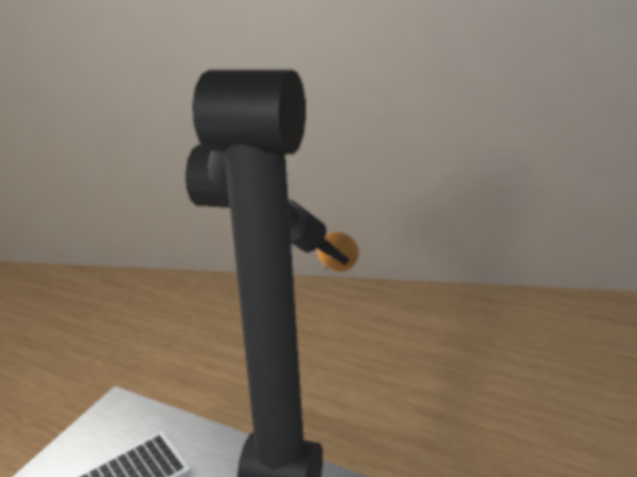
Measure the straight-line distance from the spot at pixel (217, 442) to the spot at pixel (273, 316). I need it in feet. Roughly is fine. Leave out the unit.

2

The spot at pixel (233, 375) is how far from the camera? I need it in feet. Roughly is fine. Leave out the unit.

9

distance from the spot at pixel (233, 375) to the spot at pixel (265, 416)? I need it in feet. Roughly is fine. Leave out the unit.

7

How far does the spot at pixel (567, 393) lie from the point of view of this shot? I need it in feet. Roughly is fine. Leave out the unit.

9

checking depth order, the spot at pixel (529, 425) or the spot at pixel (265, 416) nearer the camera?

spot at pixel (265, 416)

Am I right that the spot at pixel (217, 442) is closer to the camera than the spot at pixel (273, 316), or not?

no

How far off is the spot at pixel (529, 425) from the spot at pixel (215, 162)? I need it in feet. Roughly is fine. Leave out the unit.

7

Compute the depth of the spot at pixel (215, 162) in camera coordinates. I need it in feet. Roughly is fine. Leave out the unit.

3

